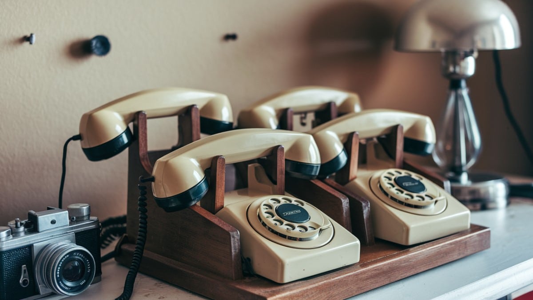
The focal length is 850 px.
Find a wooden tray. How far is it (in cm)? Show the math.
Position in the image: (328, 283)
Edge pixels: (120, 262), (487, 246)
Apparent size = √((487 - 120)² + (262 - 246)²) = 367 px
True size ≈ 45.2 cm
Depth = focal length × true size / apparent size = 850 × 45.2 / 367 = 104.7 cm
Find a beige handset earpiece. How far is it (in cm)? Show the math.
Position in the image: (155, 105)
Edge pixels: (79, 132), (227, 99)
Apparent size = √((227 - 79)² + (132 - 99)²) = 152 px
True size ≈ 19.9 cm
Depth = focal length × true size / apparent size = 850 × 19.9 / 152 = 111.3 cm
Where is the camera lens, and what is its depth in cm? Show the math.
Position in the image: (65, 268)
Edge pixels: (36, 260), (93, 275)
Apparent size = √((93 - 36)² + (275 - 260)²) = 59 px
True size ≈ 7.0 cm
Depth = focal length × true size / apparent size = 850 × 7.0 / 59 = 100.8 cm
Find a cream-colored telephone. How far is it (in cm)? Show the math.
Position in the image: (259, 210)
Edge pixels: (180, 148), (352, 263)
Apparent size = √((352 - 180)² + (263 - 148)²) = 207 px
True size ≈ 24.9 cm
Depth = focal length × true size / apparent size = 850 × 24.9 / 207 = 102.2 cm
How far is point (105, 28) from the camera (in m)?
1.249
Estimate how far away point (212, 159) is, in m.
1.045
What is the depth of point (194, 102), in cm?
117.1
